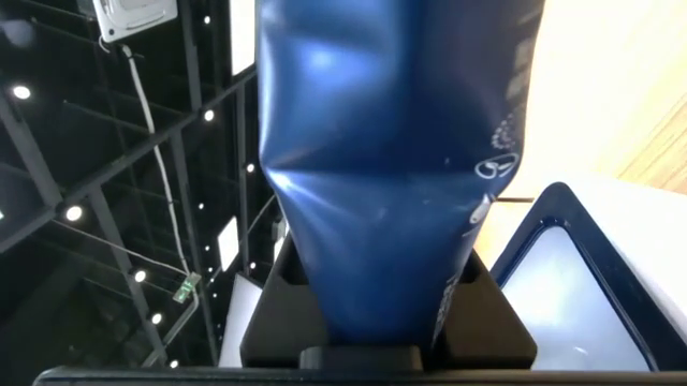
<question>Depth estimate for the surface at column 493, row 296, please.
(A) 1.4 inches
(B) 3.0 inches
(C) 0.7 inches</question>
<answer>B</answer>
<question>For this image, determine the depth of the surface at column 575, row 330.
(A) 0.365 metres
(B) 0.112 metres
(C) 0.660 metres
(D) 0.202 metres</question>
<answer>B</answer>
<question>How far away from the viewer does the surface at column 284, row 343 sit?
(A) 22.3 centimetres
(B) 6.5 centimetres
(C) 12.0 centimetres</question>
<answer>B</answer>
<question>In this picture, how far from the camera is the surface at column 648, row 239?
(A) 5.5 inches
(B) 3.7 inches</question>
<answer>B</answer>
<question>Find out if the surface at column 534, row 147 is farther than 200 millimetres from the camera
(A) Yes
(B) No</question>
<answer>A</answer>
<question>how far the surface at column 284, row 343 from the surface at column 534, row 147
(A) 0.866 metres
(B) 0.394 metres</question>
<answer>B</answer>
